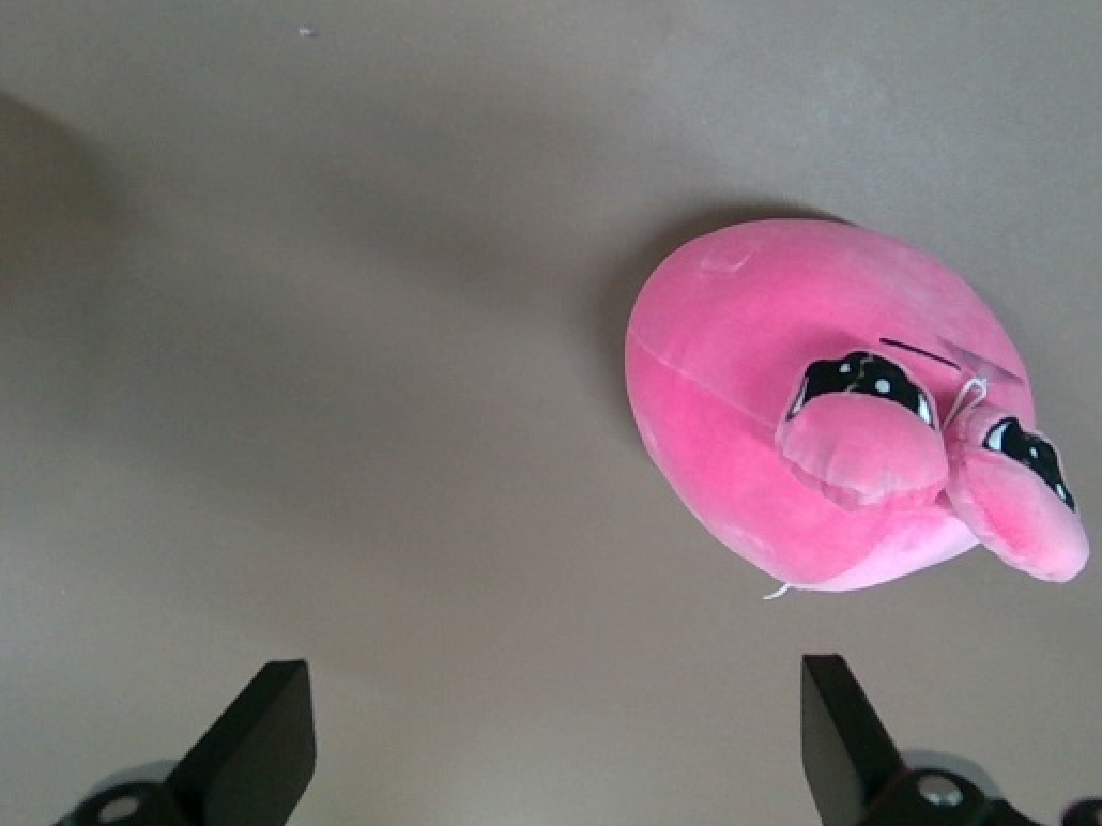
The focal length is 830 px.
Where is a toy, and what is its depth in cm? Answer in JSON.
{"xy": [829, 394], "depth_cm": 26.3}
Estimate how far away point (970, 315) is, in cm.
33.9
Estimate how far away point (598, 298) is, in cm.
43.9
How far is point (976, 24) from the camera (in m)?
0.389
